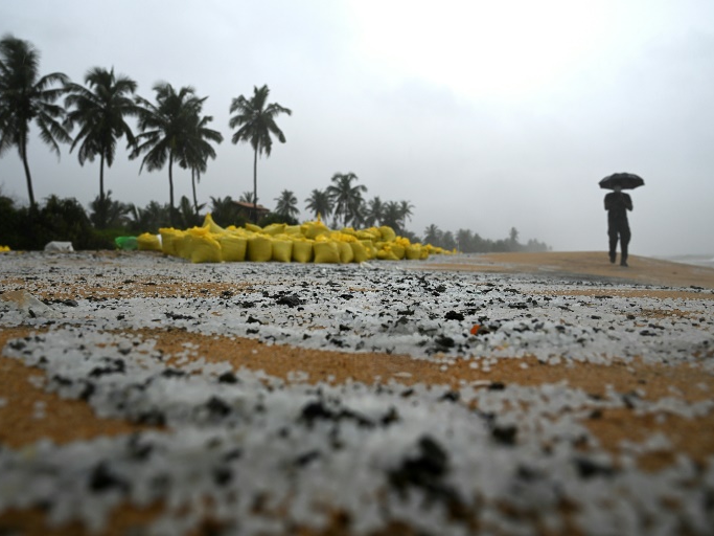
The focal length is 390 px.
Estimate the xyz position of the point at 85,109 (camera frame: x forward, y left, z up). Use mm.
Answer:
(18998, 12916, 7543)

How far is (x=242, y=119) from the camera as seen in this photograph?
24.5 m

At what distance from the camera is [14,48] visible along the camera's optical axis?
1581cm

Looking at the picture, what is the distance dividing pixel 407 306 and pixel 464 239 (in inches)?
2379

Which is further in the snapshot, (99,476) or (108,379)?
(108,379)

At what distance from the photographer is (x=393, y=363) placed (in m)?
1.46

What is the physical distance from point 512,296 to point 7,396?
303cm

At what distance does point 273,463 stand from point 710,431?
37.3 inches

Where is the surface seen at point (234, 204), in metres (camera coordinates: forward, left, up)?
(25.54, 7.90, 4.10)

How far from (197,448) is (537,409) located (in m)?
0.80

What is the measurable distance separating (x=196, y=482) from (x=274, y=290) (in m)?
2.76

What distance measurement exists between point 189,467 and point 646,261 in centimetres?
1418

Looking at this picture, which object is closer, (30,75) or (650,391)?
(650,391)

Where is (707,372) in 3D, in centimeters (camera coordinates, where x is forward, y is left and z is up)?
(124, -115, -34)

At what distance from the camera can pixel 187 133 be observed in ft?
69.1

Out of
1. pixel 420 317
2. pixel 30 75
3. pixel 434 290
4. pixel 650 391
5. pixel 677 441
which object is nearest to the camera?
pixel 677 441

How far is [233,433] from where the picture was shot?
81cm

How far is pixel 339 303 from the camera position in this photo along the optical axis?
2.72 meters

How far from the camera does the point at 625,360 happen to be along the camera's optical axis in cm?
138

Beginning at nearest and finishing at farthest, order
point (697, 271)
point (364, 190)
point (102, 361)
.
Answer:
1. point (102, 361)
2. point (697, 271)
3. point (364, 190)

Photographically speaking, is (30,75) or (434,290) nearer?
(434,290)

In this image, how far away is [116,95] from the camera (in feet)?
64.2

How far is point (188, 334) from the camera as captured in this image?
184 cm
